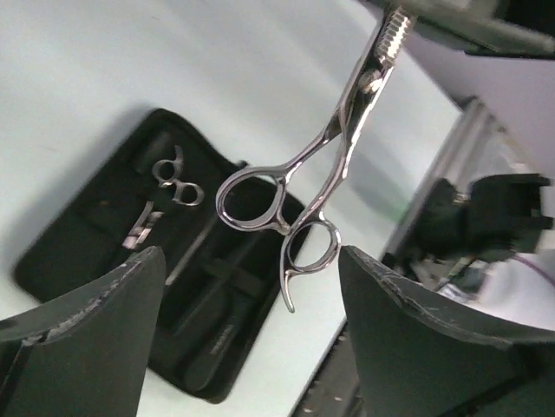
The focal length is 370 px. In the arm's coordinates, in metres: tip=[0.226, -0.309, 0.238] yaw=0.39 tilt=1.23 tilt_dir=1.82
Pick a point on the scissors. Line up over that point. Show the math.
Scissors: at (397, 17)
Going straight down, the gripper lands at: (166, 304)
Error right in the image ≈ 0.035 m
Error up in the image ≈ 0.078 m
Image right, in the arm's axes = (cos(yaw), sin(yaw)) = (cos(0.39), sin(0.39)) = (0.925, 0.380)
Image up, in the arm's axes = (-sin(yaw), cos(yaw)) = (-0.380, 0.925)
Move = error right * image right + error up * image up = 0.035 * (0.925, 0.380) + 0.078 * (-0.380, 0.925) = (0.003, 0.085) m
New position = tip + move = (0.226, -0.309) + (0.003, 0.085) = (0.229, -0.224) m
Length of the move = sqrt(0.003^2 + 0.085^2) = 0.085 m
Lined up to begin with (within 0.02 m)? 0.085 >= 0.02, so no
